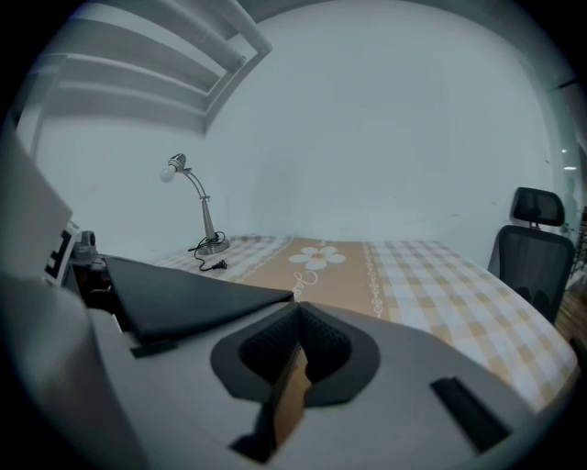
(1) distance from camera to the point at (227, 125)?
Solution: 62.3 centimetres.
(2) Give me the range from the camera to the point at (371, 260).
Solution: 37.0 centimetres.
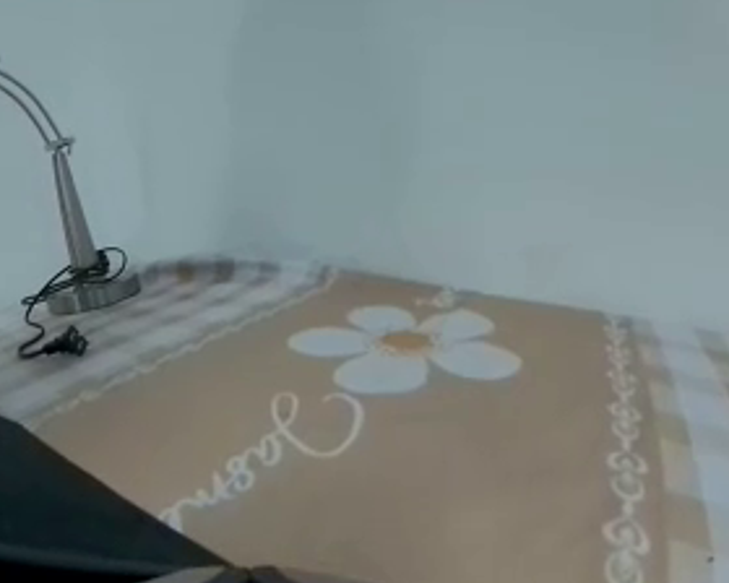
(3) distance from camera to the point at (209, 318)?
Solution: 38.7 centimetres.
(4) Give me the range from the camera to the point at (35, 134).
Solution: 59.0 centimetres.
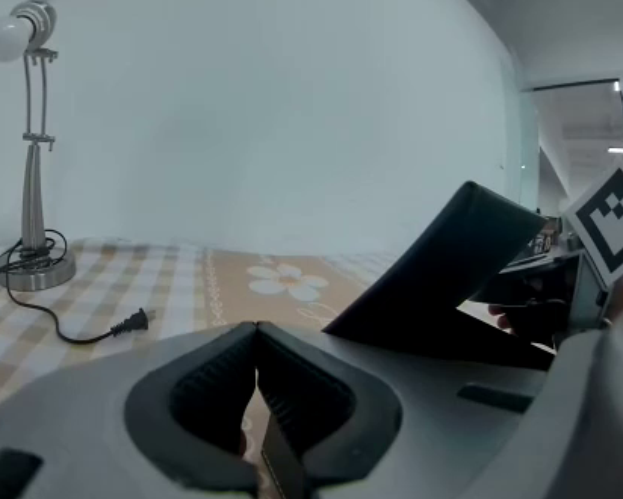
(5) distance from camera to the point at (431, 86)?
Solution: 81.3 centimetres.
(6) Give me the range from the camera to the point at (174, 82).
Solution: 38.6 centimetres.
